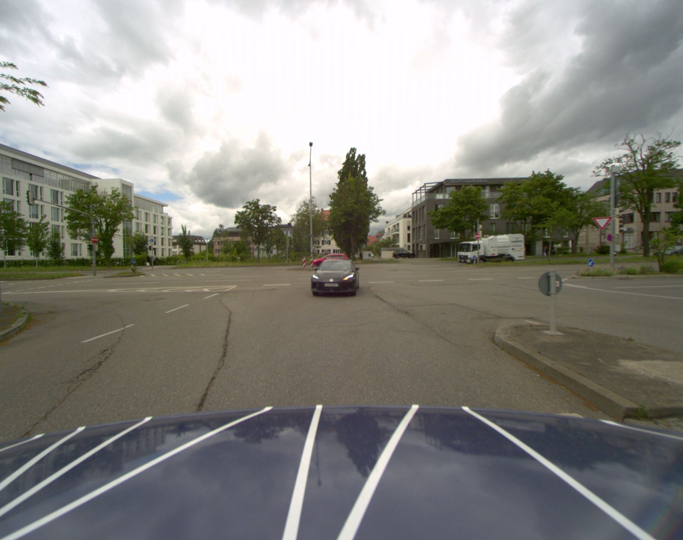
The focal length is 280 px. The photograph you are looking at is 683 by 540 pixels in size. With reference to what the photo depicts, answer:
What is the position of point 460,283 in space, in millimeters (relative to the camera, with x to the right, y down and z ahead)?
(5534, 628, 13921)

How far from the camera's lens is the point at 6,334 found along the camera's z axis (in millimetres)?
5896

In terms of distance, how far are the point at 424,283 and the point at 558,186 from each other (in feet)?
123

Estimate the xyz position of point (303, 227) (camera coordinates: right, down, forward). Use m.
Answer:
(-5.27, -5.77, 38.27)

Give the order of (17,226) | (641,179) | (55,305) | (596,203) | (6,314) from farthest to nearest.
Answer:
1. (596,203)
2. (641,179)
3. (17,226)
4. (55,305)
5. (6,314)

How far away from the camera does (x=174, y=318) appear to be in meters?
8.05

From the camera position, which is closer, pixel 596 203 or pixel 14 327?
pixel 14 327

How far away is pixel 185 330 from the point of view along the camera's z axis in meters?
6.62

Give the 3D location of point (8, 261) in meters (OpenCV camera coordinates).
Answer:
(-48.75, -1.29, 37.94)

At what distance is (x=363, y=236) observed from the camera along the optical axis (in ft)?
150

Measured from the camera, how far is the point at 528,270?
20.3 m

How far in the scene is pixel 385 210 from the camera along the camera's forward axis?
128ft

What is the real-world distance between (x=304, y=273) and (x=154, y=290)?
1297 centimetres

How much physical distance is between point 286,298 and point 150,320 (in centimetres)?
498

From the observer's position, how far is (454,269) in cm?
2222

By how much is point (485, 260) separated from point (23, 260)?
60.9 metres

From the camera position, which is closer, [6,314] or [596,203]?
[6,314]

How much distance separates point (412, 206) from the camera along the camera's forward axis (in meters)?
71.5

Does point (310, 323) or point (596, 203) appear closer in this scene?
point (310, 323)

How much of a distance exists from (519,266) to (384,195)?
1971cm

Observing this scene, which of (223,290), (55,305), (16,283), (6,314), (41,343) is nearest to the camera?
(41,343)

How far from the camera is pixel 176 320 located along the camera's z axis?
7784 mm

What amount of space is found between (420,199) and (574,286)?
1840 inches
